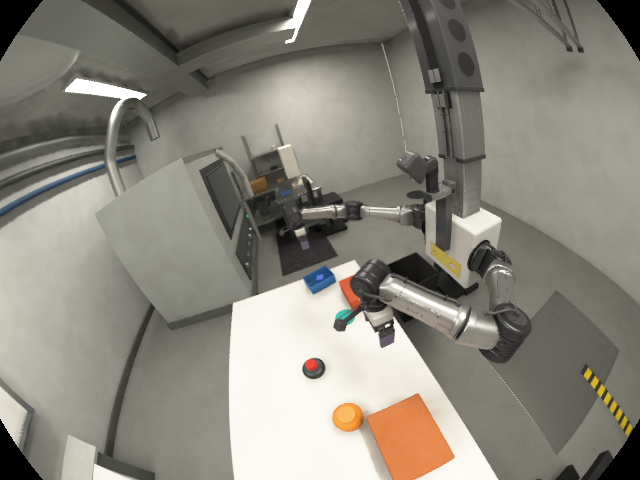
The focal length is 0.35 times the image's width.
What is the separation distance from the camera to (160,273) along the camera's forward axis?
81.68 inches

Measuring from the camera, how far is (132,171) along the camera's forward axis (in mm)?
3266

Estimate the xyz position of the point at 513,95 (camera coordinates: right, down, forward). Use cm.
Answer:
(257.9, -192.6, 166.6)

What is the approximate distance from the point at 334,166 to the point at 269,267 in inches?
108.57

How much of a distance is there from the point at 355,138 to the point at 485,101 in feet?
9.465

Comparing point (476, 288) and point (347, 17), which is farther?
point (347, 17)

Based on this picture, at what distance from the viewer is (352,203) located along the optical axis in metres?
1.160

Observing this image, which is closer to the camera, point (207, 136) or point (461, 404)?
point (461, 404)

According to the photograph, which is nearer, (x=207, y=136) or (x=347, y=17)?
(x=347, y=17)

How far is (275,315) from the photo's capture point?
3.830 ft

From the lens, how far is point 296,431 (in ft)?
1.971

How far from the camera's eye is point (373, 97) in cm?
414.3

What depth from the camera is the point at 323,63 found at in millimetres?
3582

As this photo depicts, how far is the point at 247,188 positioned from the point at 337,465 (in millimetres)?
3637

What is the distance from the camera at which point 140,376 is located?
1.753 m

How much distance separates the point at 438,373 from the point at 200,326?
2681 mm

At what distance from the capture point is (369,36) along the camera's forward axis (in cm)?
309.5

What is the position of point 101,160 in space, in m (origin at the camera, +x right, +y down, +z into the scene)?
(-3.792, -1.380, 2.301)

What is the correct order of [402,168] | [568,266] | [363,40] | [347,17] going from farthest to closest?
[363,40]
[347,17]
[568,266]
[402,168]

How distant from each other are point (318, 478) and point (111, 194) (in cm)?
446.2

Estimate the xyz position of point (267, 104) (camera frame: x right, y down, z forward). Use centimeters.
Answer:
(-105.2, -271.4, 376.8)

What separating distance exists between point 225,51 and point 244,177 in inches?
79.11

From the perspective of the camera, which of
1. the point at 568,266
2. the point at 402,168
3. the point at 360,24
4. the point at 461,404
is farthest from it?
the point at 360,24
